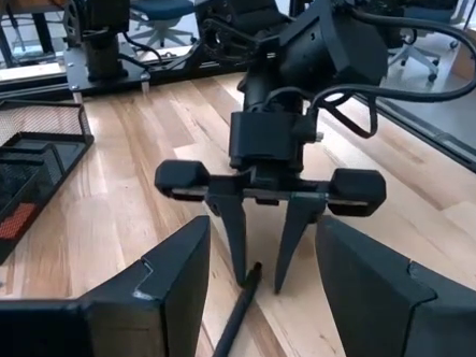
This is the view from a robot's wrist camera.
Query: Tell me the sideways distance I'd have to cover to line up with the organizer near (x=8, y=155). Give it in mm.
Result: Estimate: 248 millimeters to the left.
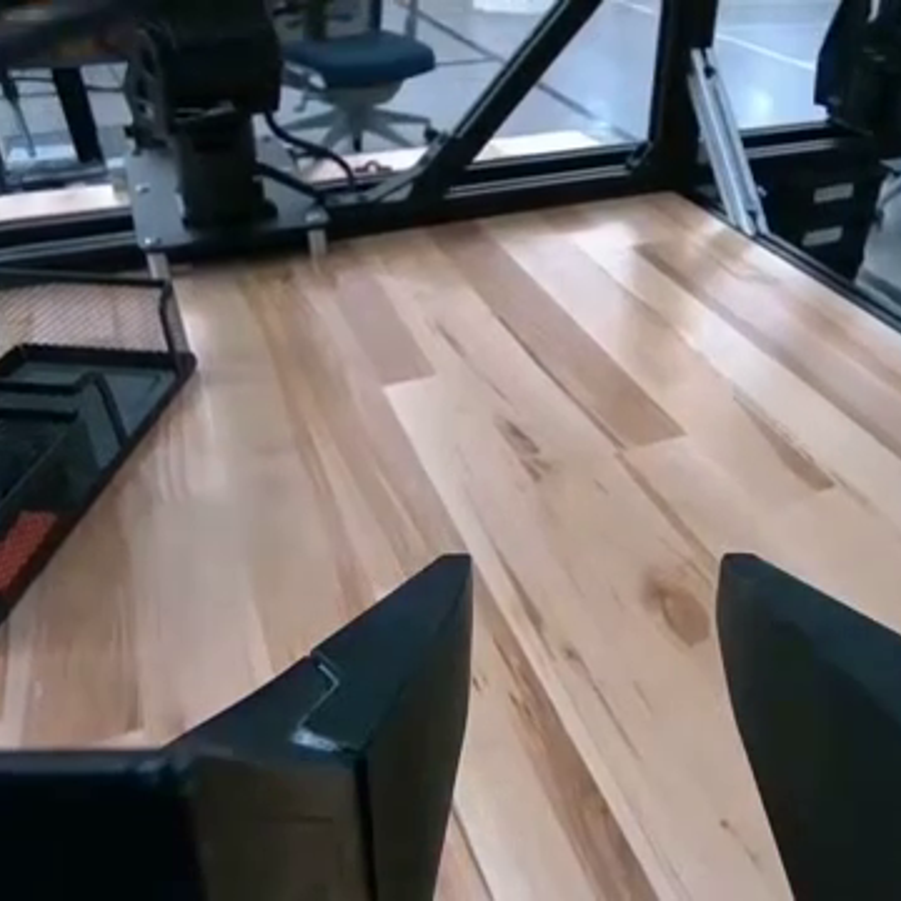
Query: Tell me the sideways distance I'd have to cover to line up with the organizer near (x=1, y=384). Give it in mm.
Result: Estimate: 247 millimeters to the left.
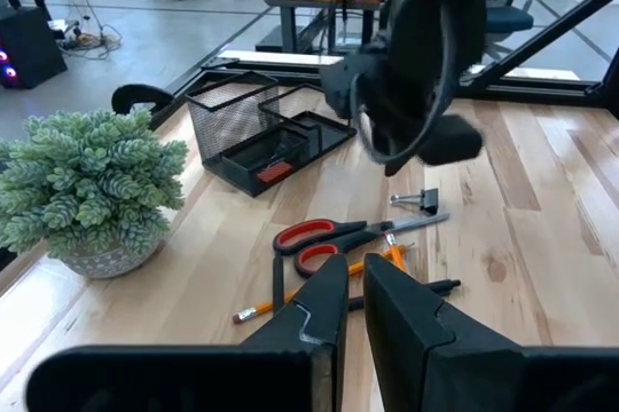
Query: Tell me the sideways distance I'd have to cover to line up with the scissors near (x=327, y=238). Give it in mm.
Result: Estimate: 12 millimeters to the left.
